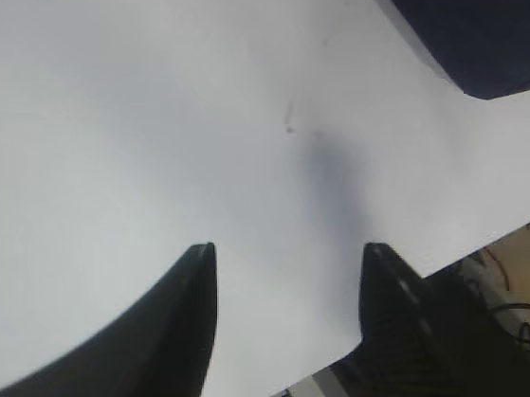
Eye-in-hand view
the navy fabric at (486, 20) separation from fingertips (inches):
9.6
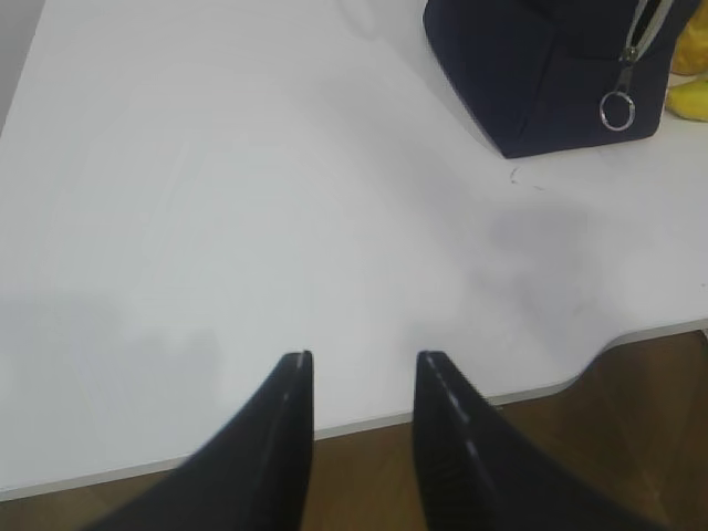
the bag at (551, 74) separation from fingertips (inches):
14.6
